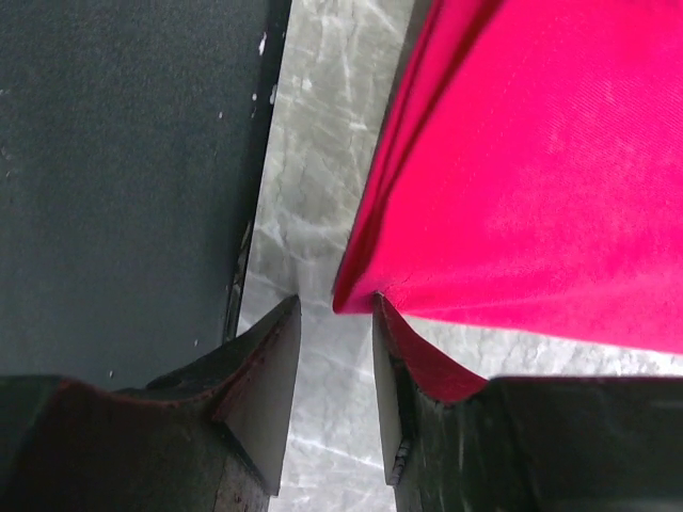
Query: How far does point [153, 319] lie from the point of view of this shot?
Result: Approx. 0.147 m.
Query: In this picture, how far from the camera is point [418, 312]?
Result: Approx. 0.152 m.
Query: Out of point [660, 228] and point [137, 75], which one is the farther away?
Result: Point [660, 228].
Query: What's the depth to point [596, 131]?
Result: Approx. 0.124 m.
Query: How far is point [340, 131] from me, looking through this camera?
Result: Approx. 0.121 m.
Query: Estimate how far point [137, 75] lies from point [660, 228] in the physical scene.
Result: Approx. 0.168 m.
